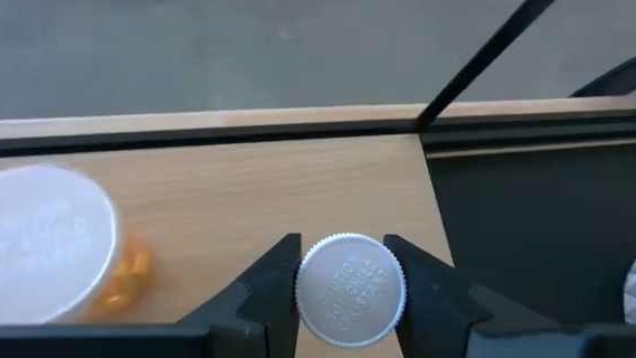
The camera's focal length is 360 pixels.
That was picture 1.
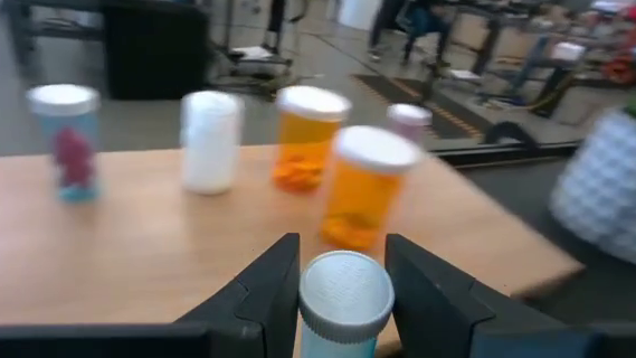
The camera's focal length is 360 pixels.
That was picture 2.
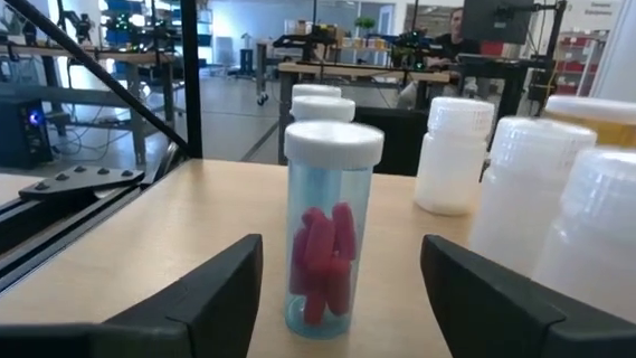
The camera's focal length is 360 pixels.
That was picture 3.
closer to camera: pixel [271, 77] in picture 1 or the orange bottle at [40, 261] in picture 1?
It's the orange bottle at [40, 261] in picture 1.
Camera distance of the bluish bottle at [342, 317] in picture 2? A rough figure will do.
That's 4 inches.
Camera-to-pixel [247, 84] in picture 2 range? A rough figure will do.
It's roughly 116 inches from the lens.
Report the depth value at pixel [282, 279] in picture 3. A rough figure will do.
That's 6 inches.
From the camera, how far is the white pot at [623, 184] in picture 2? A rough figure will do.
That's 14 inches.
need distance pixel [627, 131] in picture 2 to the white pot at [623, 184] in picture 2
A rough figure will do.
Just about 2 inches.
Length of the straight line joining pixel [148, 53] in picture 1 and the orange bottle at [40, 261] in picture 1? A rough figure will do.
Best guess: 50 inches.
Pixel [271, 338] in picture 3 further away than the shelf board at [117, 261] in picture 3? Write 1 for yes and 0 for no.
0
